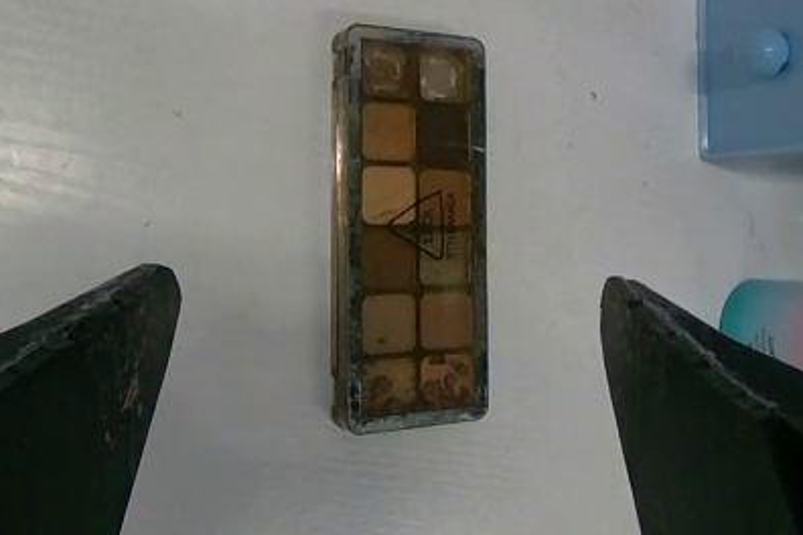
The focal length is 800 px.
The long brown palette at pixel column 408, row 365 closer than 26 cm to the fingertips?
Yes
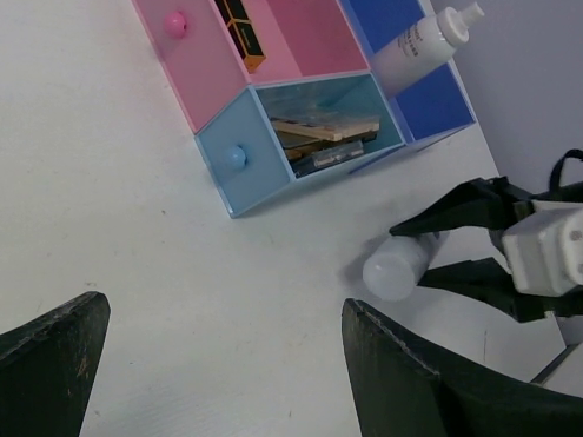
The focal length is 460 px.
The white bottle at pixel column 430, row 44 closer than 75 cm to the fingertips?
Yes
